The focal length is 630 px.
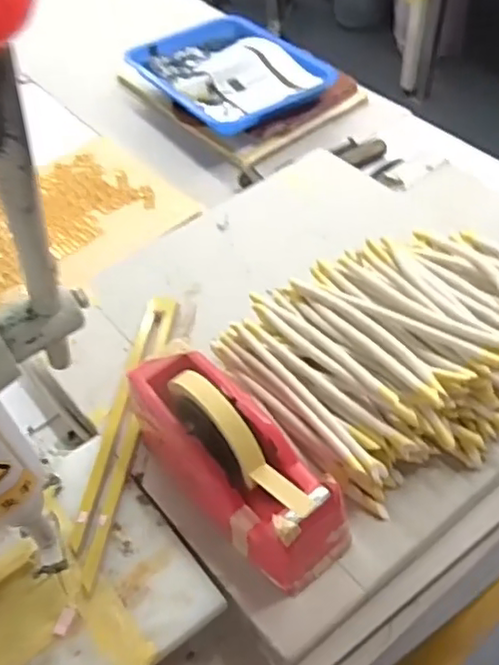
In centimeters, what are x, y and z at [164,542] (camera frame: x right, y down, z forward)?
(-7.0, 17.4, 49.8)

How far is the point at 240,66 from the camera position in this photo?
3.184 ft

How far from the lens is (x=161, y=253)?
725 mm

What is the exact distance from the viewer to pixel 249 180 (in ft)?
2.780

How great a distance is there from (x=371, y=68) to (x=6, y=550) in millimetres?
2303

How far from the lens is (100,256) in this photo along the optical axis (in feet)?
2.590

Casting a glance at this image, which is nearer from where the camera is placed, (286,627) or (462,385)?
(286,627)

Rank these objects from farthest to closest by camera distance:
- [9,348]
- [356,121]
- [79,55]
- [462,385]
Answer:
[79,55] > [356,121] > [462,385] > [9,348]

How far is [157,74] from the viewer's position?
38.47 inches

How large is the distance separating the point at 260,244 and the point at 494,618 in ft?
3.132

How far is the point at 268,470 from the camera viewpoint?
1.431ft

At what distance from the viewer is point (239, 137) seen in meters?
0.905

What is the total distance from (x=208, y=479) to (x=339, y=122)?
66.1 cm

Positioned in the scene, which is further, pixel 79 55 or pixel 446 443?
pixel 79 55

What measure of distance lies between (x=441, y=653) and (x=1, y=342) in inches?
44.24

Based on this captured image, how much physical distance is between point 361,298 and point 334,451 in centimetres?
14.1

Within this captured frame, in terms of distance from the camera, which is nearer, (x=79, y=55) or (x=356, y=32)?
(x=79, y=55)

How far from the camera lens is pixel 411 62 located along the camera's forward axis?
2.104 m

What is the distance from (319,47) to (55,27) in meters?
1.488

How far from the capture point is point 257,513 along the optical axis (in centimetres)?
45.5

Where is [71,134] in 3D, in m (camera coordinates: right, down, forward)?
(-0.262, -0.284, 0.964)

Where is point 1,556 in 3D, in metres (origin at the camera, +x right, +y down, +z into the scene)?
(-0.204, 0.185, 0.495)

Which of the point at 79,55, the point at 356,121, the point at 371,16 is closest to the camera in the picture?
the point at 356,121
